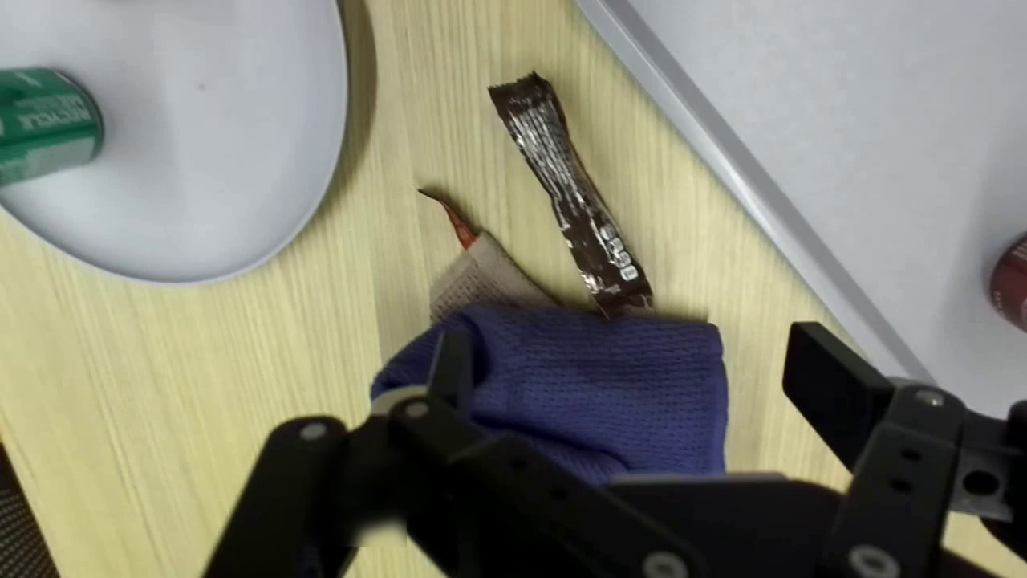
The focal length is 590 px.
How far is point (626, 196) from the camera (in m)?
0.319
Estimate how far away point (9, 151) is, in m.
0.293
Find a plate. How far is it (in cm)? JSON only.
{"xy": [233, 177], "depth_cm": 34.5}
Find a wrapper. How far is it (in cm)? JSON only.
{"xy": [572, 197], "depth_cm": 29.3}
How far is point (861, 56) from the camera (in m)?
0.278
